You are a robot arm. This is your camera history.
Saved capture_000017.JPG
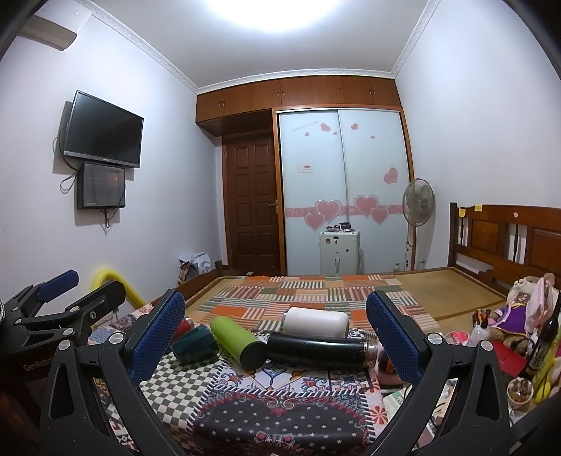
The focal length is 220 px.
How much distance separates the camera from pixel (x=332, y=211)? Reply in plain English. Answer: It's about 2250 millimetres away.
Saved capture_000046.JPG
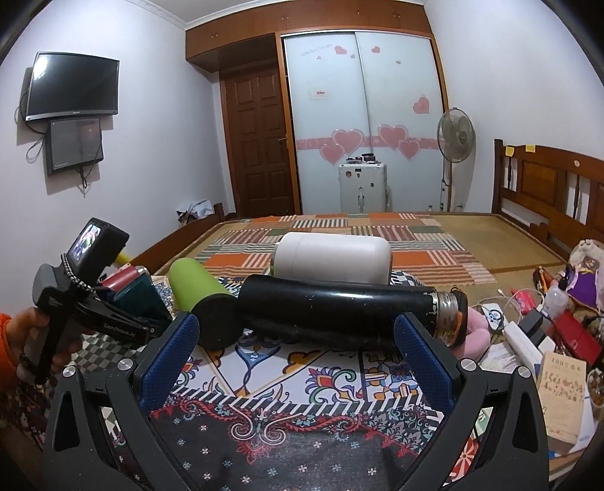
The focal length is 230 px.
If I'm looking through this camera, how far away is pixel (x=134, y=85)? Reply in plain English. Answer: 1114 millimetres.
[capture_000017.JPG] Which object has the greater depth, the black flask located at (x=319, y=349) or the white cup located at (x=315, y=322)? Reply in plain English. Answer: The white cup is further.
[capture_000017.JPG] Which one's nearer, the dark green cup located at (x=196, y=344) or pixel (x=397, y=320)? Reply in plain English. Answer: Pixel (x=397, y=320) is nearer the lens.
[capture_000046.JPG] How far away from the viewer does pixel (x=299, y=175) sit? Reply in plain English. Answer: 2099 millimetres from the camera.
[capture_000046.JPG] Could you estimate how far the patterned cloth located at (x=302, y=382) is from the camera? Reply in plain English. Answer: The depth is 181 millimetres.
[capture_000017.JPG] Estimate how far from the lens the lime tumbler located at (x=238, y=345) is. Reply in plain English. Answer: 363 millimetres or so.
